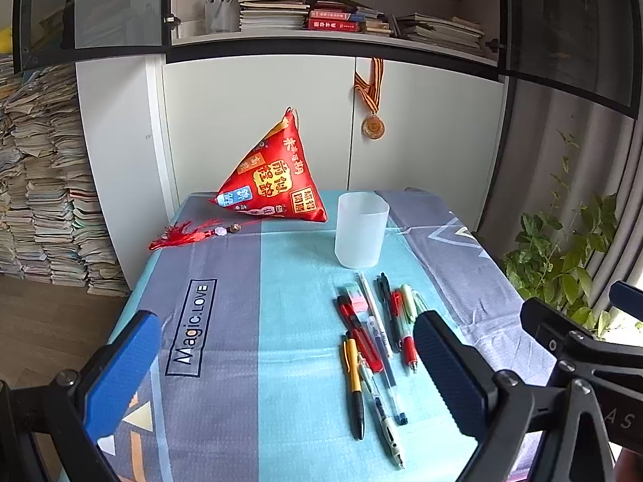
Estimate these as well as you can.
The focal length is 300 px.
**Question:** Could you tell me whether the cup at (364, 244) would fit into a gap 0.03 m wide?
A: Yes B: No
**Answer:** B

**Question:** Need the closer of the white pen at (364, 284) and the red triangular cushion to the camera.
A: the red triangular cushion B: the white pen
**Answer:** B

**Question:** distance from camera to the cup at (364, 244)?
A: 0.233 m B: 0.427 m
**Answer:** B

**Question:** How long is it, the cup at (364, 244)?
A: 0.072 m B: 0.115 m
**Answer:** B

